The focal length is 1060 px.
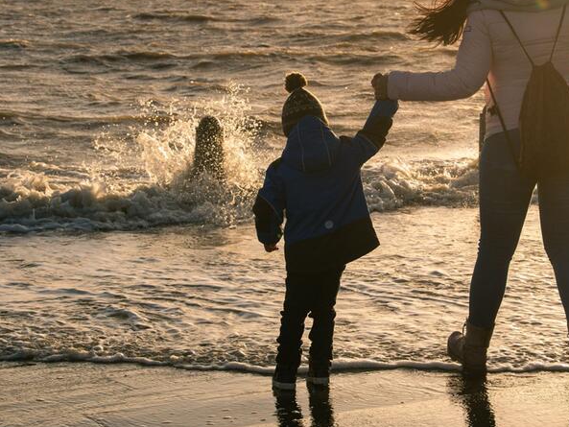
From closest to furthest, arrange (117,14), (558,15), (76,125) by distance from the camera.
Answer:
1. (558,15)
2. (76,125)
3. (117,14)

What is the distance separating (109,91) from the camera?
26.0 metres

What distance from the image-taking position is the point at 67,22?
4689 centimetres

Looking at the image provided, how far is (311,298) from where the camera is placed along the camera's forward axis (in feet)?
15.8

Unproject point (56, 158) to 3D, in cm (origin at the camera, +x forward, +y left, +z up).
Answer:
(1672, 354, 85)

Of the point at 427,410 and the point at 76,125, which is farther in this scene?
the point at 76,125

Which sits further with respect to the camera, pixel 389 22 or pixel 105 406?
pixel 389 22

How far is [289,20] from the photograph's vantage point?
157ft

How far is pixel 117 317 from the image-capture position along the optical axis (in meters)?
6.61

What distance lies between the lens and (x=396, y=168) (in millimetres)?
13147

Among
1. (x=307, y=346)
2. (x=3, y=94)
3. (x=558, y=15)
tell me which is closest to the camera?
(x=558, y=15)

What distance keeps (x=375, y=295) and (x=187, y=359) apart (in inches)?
71.6

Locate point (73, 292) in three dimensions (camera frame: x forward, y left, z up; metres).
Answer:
(7.39, 1.45, -0.54)

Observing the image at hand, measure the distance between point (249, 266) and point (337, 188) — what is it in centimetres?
362

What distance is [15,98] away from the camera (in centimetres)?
2419

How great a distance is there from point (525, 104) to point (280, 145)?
13.8m

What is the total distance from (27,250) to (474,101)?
1477 cm

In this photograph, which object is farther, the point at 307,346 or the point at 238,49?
the point at 238,49

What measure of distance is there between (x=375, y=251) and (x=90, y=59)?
2470 cm

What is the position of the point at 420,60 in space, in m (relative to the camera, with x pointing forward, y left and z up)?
(32.40, -4.17, 4.68)

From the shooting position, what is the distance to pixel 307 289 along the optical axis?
478 cm

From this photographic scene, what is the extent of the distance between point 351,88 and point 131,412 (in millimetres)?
21716

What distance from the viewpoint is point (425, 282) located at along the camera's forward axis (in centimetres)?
738
